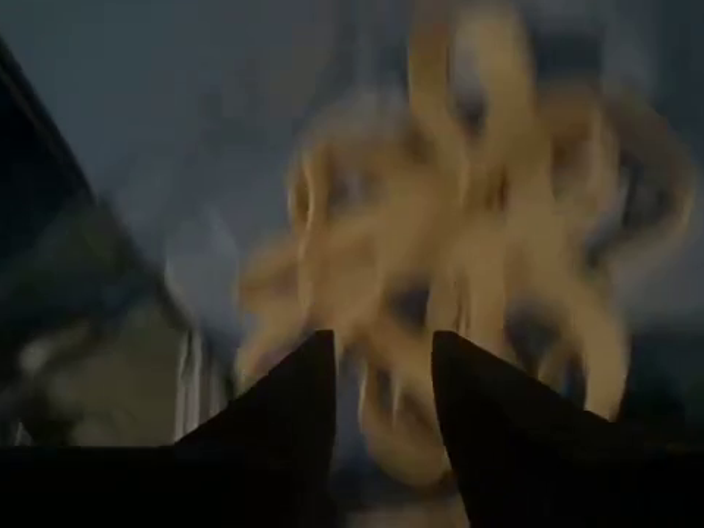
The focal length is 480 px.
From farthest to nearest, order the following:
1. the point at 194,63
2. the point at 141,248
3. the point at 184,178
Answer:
1. the point at 141,248
2. the point at 184,178
3. the point at 194,63

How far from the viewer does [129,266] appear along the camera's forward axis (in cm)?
24.7

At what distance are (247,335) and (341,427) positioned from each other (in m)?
0.065

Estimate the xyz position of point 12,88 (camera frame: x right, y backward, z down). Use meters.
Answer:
(-0.169, -0.232, -0.087)

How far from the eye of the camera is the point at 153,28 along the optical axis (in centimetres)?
19.5

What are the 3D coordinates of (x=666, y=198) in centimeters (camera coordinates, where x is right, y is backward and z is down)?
(9.7, -14.8, -2.0)

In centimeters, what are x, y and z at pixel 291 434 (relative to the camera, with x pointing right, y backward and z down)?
(-0.8, -6.0, 2.2)

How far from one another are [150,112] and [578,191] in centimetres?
17.7

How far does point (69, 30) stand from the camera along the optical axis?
210mm

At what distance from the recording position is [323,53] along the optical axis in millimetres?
174

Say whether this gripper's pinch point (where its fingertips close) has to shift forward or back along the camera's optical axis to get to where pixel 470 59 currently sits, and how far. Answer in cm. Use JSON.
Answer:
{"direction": "forward", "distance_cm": 3.9}

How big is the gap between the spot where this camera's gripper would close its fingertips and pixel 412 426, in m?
0.087

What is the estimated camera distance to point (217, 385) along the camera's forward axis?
0.825 ft

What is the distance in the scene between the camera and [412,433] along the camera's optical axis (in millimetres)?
184

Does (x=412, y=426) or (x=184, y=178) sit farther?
(x=184, y=178)

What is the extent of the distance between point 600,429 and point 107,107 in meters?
0.232

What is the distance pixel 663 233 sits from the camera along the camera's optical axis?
6.05 inches

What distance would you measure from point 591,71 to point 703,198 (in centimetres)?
5.2

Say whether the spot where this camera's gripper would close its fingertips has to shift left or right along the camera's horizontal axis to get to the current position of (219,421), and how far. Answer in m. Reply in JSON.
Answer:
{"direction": "left", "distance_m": 0.027}

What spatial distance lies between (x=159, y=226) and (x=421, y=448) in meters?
0.158

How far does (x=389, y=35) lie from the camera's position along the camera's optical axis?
16.5cm

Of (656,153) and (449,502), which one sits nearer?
(656,153)

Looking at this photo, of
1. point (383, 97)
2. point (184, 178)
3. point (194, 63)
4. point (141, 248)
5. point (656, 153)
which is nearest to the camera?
point (656, 153)

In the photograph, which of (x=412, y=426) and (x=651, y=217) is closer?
(x=651, y=217)

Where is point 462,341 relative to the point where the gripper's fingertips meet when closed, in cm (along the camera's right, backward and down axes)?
(1.4, 1.2, -0.4)

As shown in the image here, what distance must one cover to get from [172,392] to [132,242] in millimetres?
80

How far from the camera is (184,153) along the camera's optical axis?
0.212 meters
